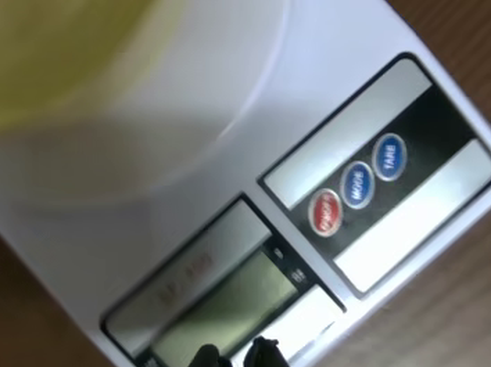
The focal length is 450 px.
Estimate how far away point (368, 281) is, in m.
0.156
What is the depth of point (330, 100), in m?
0.151
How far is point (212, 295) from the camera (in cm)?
15.4
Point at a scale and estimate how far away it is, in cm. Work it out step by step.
Location: (276, 240)
Edges: (62, 305), (398, 16)
Size in the image = √((398 - 62)² + (305 - 16)²) = 443 px
True size ≈ 15.0 cm
Distance = focal length × true size / size in the image = 450 × 15.0 / 443 = 15.2 cm
